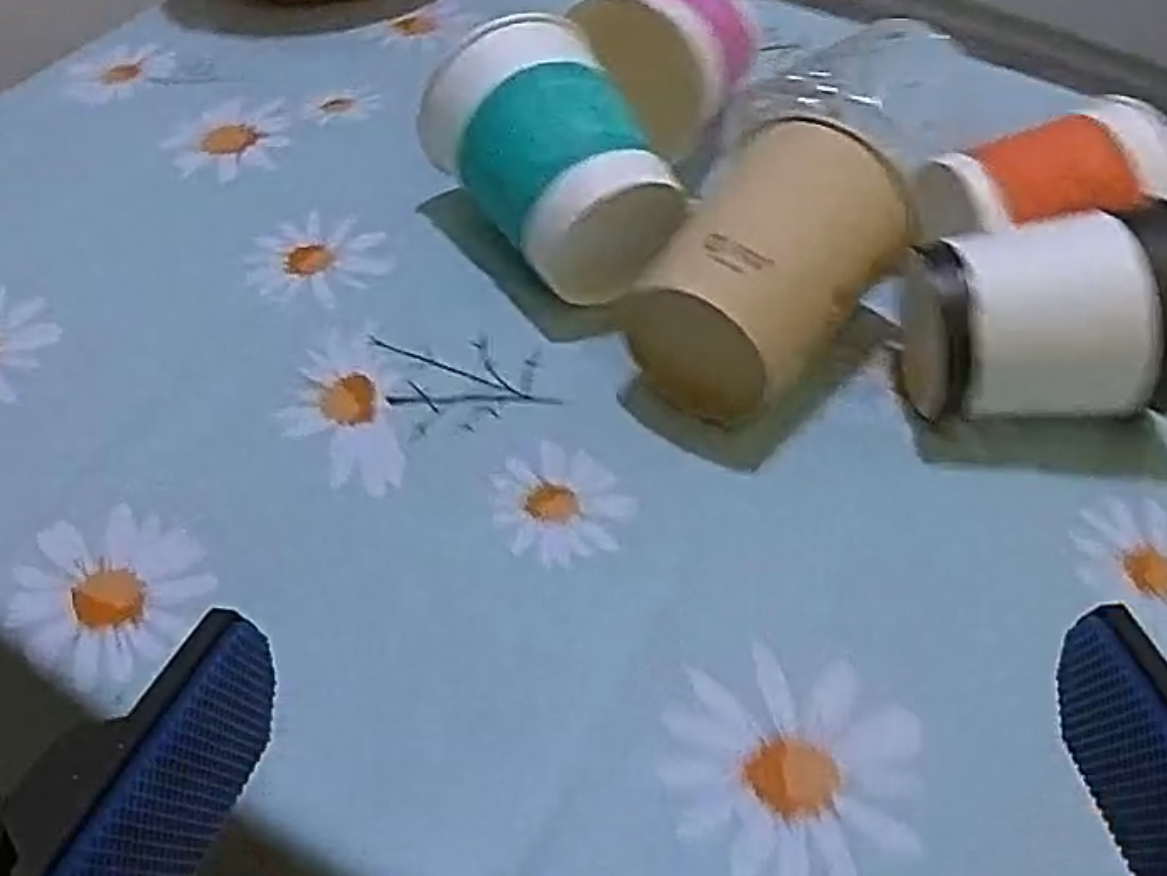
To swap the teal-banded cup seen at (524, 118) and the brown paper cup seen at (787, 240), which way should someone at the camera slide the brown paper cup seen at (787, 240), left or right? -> left
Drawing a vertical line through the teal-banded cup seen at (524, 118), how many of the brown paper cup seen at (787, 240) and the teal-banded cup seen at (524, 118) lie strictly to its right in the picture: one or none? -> one
